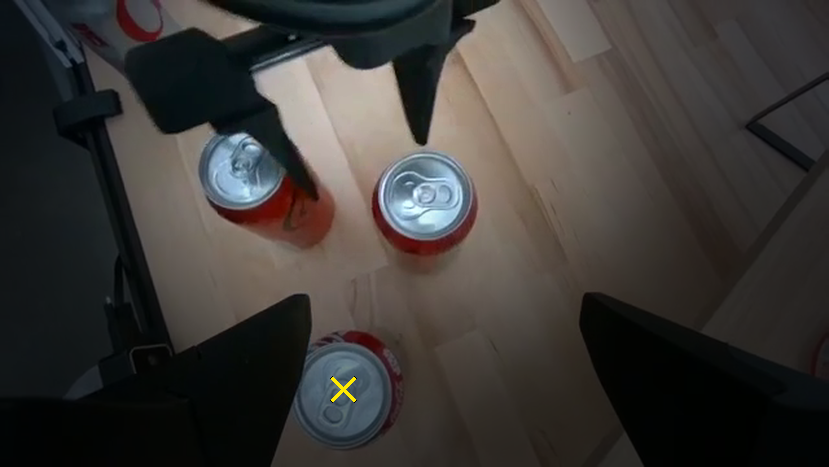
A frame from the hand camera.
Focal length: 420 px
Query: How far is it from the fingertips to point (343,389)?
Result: ~13.8 centimeters
